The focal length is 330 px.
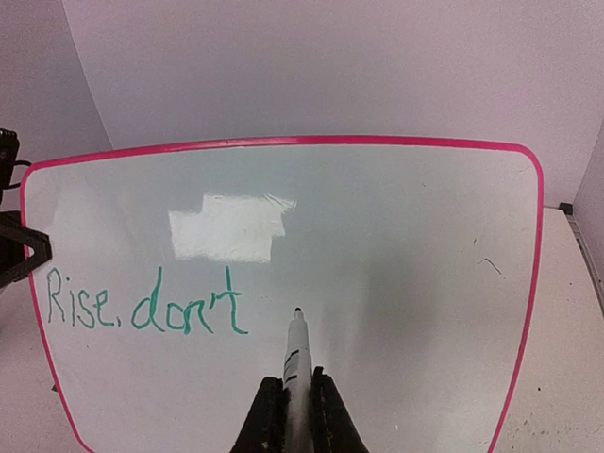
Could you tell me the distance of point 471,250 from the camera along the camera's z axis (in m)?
0.195

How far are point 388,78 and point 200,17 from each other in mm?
370

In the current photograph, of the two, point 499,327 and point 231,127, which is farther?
point 231,127

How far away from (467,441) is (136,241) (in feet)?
1.028

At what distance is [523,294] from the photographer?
7.70 inches

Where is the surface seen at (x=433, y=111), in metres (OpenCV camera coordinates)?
(0.244, -0.204, 0.512)

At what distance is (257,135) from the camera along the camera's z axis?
0.668m

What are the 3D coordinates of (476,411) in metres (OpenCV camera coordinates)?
(0.148, 0.149, 0.209)

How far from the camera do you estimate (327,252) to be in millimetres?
201

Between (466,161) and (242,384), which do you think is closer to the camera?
(466,161)

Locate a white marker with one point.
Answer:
[295, 354]

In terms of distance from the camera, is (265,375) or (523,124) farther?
(523,124)

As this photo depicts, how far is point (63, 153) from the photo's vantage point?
2.291 ft

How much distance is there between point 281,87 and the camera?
575 mm

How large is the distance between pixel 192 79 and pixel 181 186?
0.527 metres

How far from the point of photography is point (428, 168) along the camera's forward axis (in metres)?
0.191

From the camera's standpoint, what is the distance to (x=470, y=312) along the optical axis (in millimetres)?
199

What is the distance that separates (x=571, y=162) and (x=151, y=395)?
733 mm
